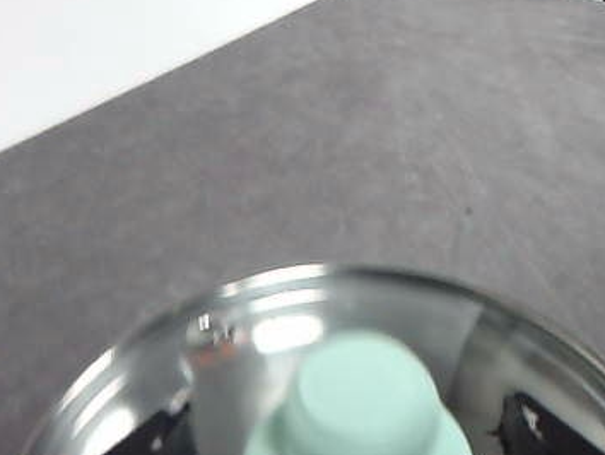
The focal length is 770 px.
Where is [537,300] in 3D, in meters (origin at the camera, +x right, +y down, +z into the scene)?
(0.133, 0.041, 0.433)

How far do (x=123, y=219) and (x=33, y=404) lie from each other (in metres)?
0.144

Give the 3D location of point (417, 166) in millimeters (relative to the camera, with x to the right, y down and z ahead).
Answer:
(81, -43, 539)

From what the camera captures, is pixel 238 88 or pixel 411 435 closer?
pixel 411 435

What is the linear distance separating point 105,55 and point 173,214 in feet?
0.548

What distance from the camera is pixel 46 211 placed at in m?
0.504

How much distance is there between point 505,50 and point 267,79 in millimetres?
212

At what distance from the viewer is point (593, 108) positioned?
0.596m

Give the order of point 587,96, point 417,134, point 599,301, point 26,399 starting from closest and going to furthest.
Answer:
point 26,399 < point 599,301 < point 417,134 < point 587,96

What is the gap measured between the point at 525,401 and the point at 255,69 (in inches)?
22.26

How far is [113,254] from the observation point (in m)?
0.470

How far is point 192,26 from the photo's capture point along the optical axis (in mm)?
651

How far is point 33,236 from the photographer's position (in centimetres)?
48.4

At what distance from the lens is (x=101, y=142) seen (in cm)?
56.5

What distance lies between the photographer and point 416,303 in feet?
0.787

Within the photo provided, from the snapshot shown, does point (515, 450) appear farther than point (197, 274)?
No

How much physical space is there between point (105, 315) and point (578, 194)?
0.311 metres

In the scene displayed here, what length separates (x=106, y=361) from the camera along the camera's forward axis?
214mm

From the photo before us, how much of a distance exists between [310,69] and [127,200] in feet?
0.713

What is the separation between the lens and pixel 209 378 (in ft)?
0.751

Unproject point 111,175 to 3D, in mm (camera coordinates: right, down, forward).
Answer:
(-128, -35, 534)

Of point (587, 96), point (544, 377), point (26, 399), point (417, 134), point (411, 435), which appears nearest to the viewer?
point (411, 435)

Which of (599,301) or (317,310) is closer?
(317,310)
